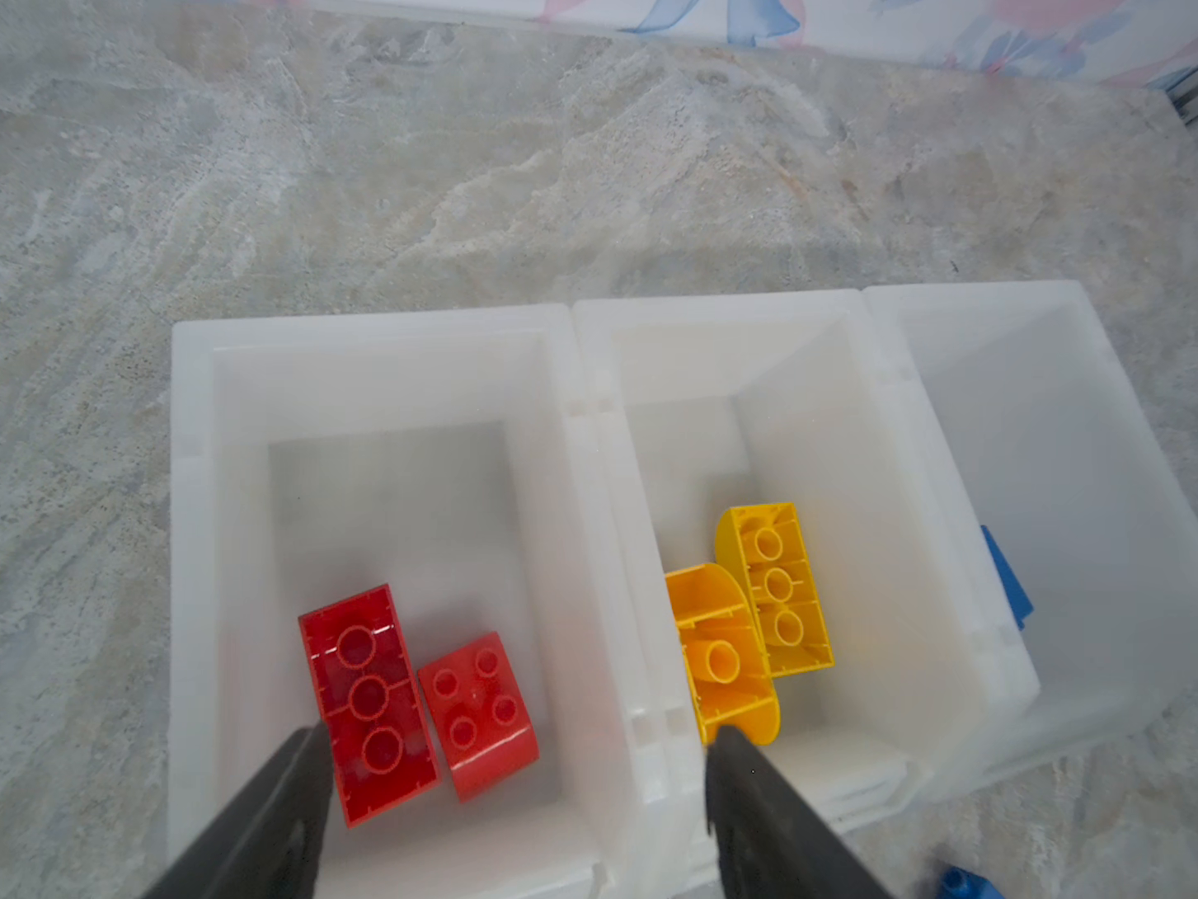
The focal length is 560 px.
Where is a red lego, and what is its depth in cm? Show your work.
Location: (368, 698)
Opposite edges: (322, 717), (418, 693)
Span in pixels = √((418 - 322)² + (717 - 693)²) = 99 px
True span ≈ 3.2 cm
Depth = focal length · true span / span in pixels = 560 · 3.2 / 99 = 18.1 cm
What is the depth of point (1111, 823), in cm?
25.9
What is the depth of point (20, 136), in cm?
24.9
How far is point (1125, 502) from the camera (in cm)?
22.5
